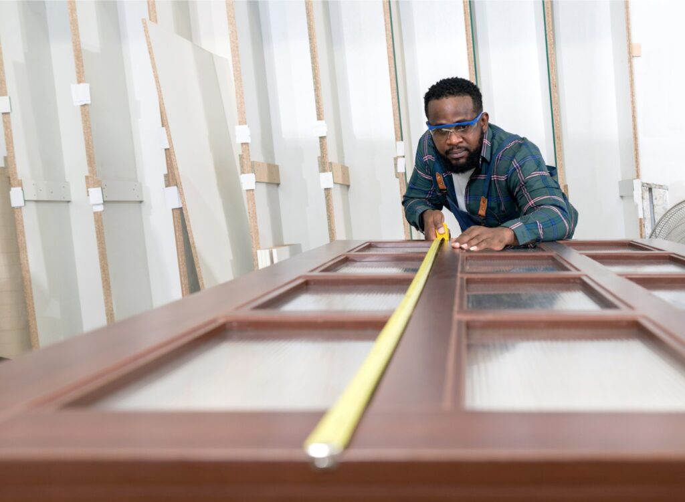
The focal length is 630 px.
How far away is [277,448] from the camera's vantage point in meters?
0.45

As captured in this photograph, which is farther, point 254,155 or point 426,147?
point 254,155

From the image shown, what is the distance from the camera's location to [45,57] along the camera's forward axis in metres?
3.79

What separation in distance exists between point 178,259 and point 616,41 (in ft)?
9.07

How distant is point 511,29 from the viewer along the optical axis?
3.77 meters

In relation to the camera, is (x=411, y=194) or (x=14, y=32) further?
(x=14, y=32)

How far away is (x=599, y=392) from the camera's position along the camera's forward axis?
0.59m

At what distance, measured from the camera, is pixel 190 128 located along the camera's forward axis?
10.9 ft

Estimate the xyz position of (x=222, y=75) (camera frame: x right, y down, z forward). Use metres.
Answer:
(-0.75, -1.09, 3.91)

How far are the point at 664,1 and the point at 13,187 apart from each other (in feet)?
13.5

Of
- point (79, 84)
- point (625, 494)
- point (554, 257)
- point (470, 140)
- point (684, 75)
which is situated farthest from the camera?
point (684, 75)

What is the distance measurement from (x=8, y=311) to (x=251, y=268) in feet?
4.61

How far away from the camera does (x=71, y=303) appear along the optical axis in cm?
380

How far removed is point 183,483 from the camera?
0.45 metres

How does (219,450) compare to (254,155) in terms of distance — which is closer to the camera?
(219,450)

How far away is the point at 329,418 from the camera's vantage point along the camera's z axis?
1.63ft

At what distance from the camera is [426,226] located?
2.51 meters

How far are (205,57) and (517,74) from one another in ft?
6.11

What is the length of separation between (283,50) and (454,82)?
1.84 meters

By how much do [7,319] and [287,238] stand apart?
1686 mm

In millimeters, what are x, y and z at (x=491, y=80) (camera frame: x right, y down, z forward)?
(896, -1027, 3770)

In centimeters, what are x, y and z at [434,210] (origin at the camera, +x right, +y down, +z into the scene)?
(38, -17, 262)

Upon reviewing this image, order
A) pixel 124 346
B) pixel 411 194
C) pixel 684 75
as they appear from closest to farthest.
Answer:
pixel 124 346
pixel 411 194
pixel 684 75
